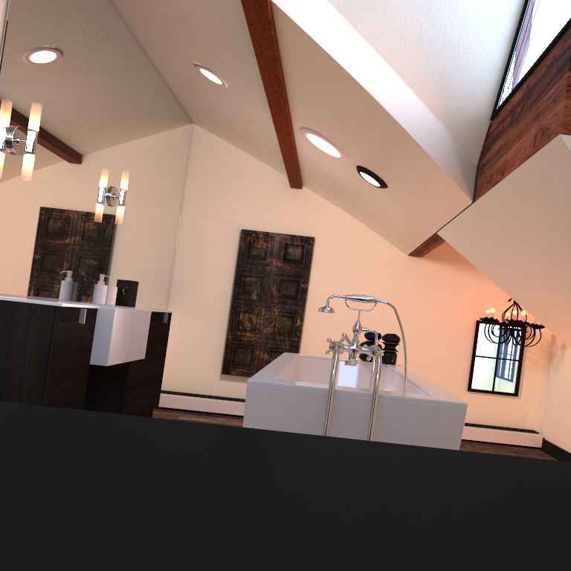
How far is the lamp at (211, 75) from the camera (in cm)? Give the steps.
Edges: (195, 65), (226, 86)
Real size ≈ 22.7 cm
Size in pixels = √((226 - 195)² + (86 - 65)²) = 37 px
Focal length ≈ 660 px
Depth = focal length · real size / size in pixels = 660 · 22.7 / 37 = 404.9 cm
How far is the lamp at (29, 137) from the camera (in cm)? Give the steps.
Edges: (36, 102), (24, 181)
Real size ≈ 33.3 cm
Size in pixels = √((36 - 24)² + (181 - 102)²) = 80 px
Depth = focal length · real size / size in pixels = 660 · 33.3 / 80 = 274.7 cm
